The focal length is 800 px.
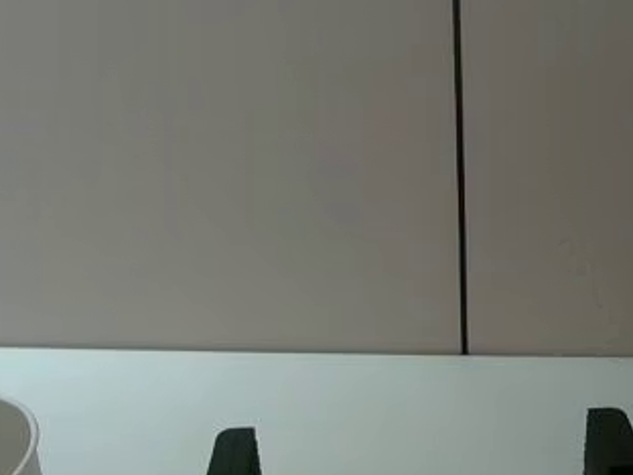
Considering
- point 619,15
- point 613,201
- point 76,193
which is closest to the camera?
point 619,15

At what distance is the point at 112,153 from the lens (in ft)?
1.74

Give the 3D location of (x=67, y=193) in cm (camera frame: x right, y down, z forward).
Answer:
(-16.4, -3.0, 55.3)

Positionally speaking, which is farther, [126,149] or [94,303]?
[94,303]

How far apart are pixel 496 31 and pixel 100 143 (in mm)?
260

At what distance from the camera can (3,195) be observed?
0.56 metres

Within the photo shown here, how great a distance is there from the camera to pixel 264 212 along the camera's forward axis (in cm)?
52.9

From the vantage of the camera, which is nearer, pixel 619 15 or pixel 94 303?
pixel 619 15

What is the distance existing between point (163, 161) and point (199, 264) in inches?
3.12

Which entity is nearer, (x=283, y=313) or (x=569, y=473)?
(x=569, y=473)

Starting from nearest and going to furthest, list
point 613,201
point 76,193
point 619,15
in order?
1. point 619,15
2. point 613,201
3. point 76,193

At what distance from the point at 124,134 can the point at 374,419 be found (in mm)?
240

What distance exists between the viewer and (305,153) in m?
0.50

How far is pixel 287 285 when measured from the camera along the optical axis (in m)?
0.56

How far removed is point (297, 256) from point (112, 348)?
0.17 metres

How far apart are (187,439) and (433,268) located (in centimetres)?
19.0

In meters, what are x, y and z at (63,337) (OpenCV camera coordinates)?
(-0.185, 0.074, 0.618)

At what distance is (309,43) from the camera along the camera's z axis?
465mm

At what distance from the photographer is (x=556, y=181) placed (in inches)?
18.76

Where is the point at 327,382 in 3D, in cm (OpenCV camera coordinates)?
(0.9, 9.8, 55.0)

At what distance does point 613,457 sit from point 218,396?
1.382 ft

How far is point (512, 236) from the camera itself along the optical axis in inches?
19.79

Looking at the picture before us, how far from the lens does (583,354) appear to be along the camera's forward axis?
538 mm
